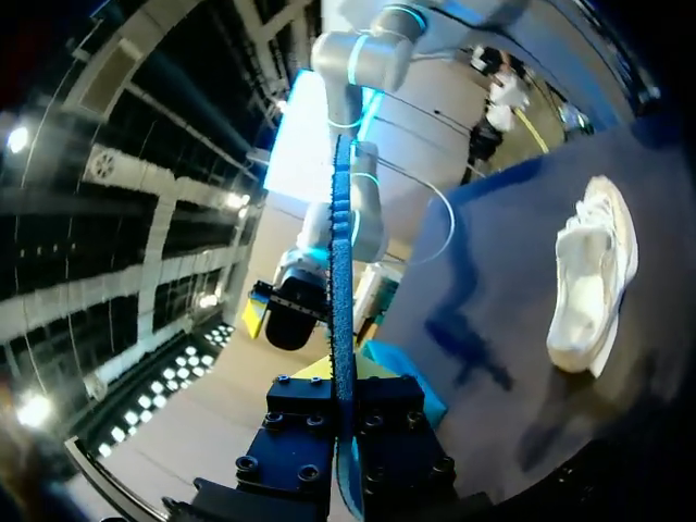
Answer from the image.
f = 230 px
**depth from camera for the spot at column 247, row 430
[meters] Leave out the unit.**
1.330

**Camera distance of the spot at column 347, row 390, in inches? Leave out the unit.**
2.9

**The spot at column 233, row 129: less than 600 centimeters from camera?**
yep

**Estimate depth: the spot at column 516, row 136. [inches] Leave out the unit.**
55.5

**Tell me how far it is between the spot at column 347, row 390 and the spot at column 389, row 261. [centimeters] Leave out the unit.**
230.3

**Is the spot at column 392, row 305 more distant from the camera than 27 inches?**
yep

